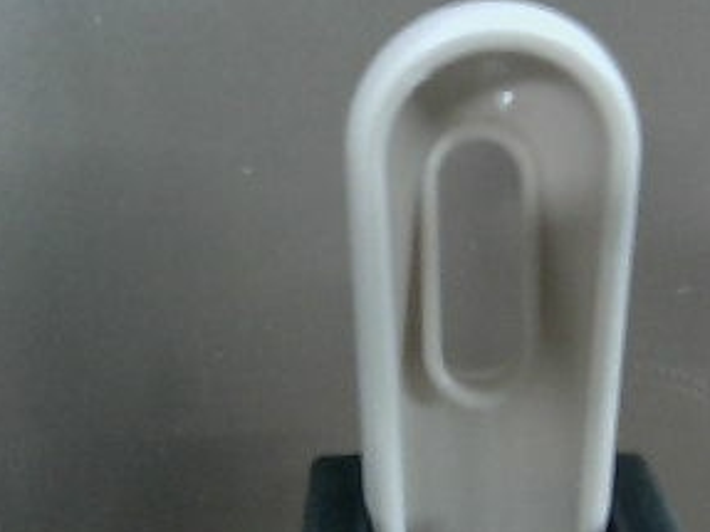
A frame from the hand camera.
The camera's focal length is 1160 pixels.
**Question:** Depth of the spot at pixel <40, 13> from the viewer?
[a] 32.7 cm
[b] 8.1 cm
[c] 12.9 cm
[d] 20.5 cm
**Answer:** [d]

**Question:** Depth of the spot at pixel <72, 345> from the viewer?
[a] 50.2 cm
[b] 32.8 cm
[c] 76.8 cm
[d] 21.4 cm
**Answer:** [d]

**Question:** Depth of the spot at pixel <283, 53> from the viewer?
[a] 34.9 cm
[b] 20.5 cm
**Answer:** [b]

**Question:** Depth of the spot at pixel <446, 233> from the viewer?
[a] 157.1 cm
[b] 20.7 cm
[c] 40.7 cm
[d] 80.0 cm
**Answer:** [b]

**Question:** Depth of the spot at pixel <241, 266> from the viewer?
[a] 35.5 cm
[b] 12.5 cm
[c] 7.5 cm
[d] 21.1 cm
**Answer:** [d]

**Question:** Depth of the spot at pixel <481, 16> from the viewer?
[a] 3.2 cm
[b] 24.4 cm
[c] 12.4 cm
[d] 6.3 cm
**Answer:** [c]

